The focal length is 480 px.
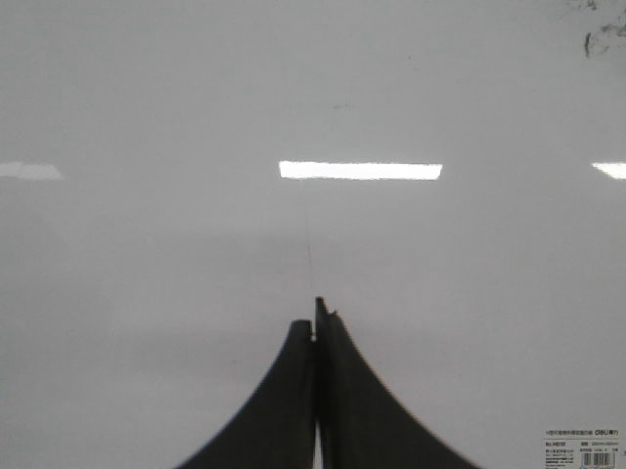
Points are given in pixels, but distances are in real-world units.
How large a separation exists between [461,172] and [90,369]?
0.277 metres

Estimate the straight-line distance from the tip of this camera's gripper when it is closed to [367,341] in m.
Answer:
0.210

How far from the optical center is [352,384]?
8.3 cm

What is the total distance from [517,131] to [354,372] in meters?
0.270

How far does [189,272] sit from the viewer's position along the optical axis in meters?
0.320

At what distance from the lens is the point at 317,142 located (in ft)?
1.031

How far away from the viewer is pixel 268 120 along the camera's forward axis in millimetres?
315

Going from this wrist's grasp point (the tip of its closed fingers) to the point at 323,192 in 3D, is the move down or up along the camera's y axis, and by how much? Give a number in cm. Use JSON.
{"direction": "up", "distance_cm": 5.2}

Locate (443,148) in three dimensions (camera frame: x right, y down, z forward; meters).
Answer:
(0.086, -0.049, 0.312)

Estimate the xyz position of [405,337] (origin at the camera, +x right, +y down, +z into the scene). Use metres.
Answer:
(0.063, 0.075, 0.317)

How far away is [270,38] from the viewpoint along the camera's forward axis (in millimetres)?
313

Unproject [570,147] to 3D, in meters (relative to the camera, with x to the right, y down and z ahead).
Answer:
(0.166, -0.049, 0.309)

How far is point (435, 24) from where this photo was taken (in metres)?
0.310

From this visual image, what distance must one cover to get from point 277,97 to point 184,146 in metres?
0.069

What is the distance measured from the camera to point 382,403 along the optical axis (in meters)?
0.077

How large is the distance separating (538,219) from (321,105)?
0.517 ft

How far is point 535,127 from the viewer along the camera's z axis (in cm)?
31.0

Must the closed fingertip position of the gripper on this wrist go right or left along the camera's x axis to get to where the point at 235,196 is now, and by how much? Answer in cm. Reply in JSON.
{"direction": "left", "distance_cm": 5.2}

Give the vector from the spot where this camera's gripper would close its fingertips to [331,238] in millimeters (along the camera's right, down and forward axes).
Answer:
(11, -22, 199)

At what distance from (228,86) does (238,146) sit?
0.039 m

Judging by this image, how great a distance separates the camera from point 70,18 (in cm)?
31.7

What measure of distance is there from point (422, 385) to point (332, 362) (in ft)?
0.827
